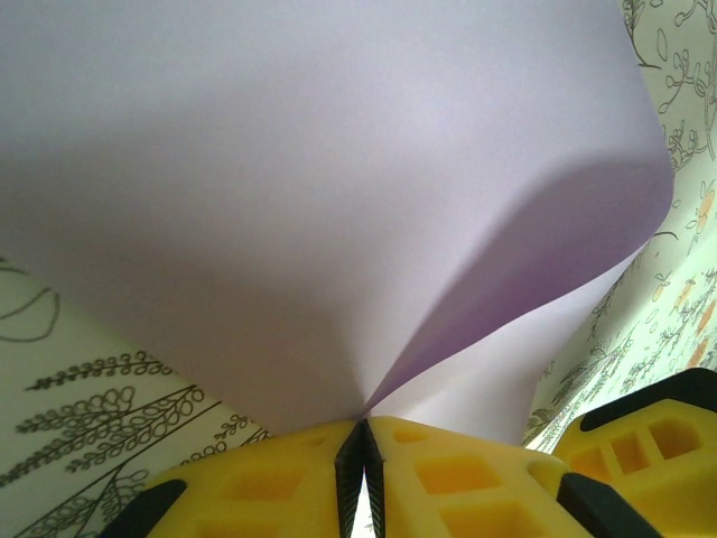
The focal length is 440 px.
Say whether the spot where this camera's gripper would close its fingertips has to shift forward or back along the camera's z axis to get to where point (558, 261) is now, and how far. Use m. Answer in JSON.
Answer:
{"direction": "forward", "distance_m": 0.025}

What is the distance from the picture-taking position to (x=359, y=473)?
0.06m

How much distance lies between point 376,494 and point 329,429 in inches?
0.54

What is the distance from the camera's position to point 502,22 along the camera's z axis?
78mm

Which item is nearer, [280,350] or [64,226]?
[64,226]

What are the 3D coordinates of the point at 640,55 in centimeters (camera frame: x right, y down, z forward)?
(7.1, -5.4, 11.0)

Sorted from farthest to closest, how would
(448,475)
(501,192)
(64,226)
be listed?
(501,192) > (448,475) > (64,226)

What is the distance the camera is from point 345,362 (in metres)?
0.08

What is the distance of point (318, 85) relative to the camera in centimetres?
6.1

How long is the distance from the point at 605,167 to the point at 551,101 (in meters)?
0.04

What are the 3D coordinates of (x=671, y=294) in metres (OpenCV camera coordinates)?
(0.141, 0.011, 0.197)

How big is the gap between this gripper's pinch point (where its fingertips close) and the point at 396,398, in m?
0.009

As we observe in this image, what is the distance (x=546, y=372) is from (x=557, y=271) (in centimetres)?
4.0

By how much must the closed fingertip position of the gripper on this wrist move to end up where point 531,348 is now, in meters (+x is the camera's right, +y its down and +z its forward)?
(0.048, -0.011, 0.034)

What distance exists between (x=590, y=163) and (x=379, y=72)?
7.4cm

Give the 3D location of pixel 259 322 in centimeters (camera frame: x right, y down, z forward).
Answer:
(-1.6, 0.8, 6.8)

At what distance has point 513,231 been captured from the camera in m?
0.10

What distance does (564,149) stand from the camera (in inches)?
4.10

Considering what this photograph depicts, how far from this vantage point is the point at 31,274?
48mm

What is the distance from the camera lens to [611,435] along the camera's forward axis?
124 millimetres

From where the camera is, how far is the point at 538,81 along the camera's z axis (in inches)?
3.55

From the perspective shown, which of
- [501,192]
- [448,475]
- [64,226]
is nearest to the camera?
[64,226]

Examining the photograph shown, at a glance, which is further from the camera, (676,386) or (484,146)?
(676,386)

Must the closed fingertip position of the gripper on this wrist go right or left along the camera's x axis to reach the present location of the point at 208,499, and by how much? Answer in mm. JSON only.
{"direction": "left", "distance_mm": 22}

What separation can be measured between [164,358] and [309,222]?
29 mm

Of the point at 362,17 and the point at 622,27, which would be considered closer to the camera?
the point at 362,17
